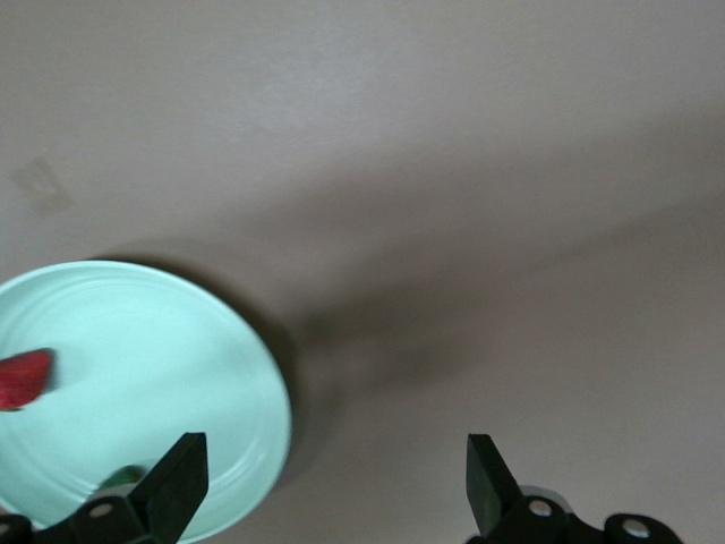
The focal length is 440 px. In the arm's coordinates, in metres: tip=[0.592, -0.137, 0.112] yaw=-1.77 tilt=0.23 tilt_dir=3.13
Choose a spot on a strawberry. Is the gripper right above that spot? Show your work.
Strawberry: pixel (26, 371)
Where the gripper would land: (341, 319)
Offset right in the image ~ -0.183 m
Offset up in the image ~ -0.018 m
Image right, in the arm's axes = (cos(yaw), sin(yaw)) = (cos(-1.77), sin(-1.77)) = (-0.198, -0.980)
Image up, in the arm's axes = (-sin(yaw), cos(yaw)) = (0.980, -0.198)
Move = offset right * image right + offset up * image up = -0.183 * (-0.198, -0.980) + (-0.018) * (0.980, -0.198) = (0.019, 0.183) m
Target = tip + move = (0.592, -0.137) + (0.019, 0.183) = (0.611, 0.046) m
Distance to move = sqrt(0.019**2 + 0.183**2) = 0.184 m
Lined up (within 0.02 m)? 0.184 >= 0.02, so no
